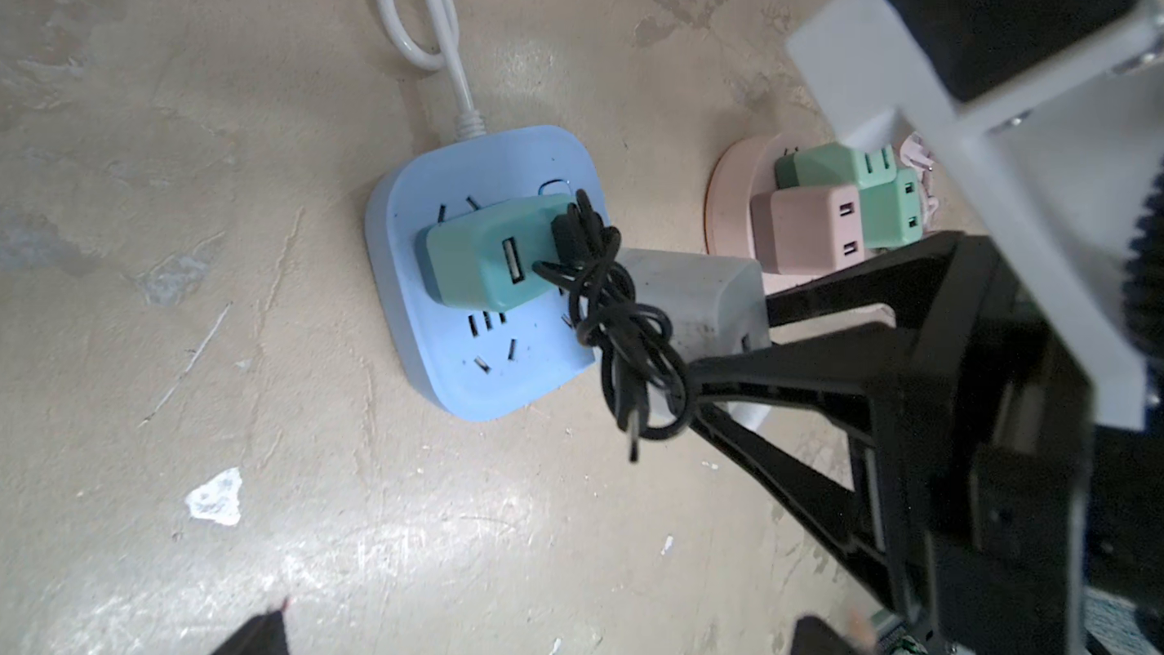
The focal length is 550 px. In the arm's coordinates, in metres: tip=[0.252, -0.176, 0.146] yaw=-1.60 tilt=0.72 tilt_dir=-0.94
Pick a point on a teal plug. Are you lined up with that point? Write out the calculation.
Teal plug: at (481, 249)
Spot straight below the gripper: (342, 390)
Error right in the image ≈ 0.030 m
Error up in the image ≈ 0.050 m
Image right, in the arm's axes = (cos(yaw), sin(yaw)) = (cos(-1.60), sin(-1.60)) = (-0.029, -1.000)
Image up, in the arm's axes = (-sin(yaw), cos(yaw)) = (1.000, -0.029)
Move = error right · image right + error up · image up = 0.030 · (-0.029, -1.000) + 0.050 · (1.000, -0.029) = (0.049, -0.031) m
Goal = tip + move = (0.252, -0.176) + (0.049, -0.031) = (0.301, -0.207) m
Distance to move = √(0.049² + (-0.031)²) = 0.058 m
Lined up (within 0.02 m)? 0.058 ≥ 0.02, so no
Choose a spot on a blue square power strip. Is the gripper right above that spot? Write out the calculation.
Blue square power strip: at (486, 362)
Spot straight below the gripper: (342, 390)
Error right in the image ≈ 0.048 m
Error up in the image ≈ 0.008 m
Image right, in the arm's axes = (cos(yaw), sin(yaw)) = (cos(-1.60), sin(-1.60)) = (-0.029, -1.000)
Image up, in the arm's axes = (-sin(yaw), cos(yaw)) = (1.000, -0.029)
Move = error right · image right + error up · image up = 0.048 · (-0.029, -1.000) + 0.008 · (1.000, -0.029) = (0.007, -0.048) m
Goal = tip + move = (0.252, -0.176) + (0.007, -0.048) = (0.259, -0.224) m
Distance to move = √(0.007² + (-0.048)²) = 0.049 m
Lined up (within 0.02 m)? 0.049 ≥ 0.02, so no
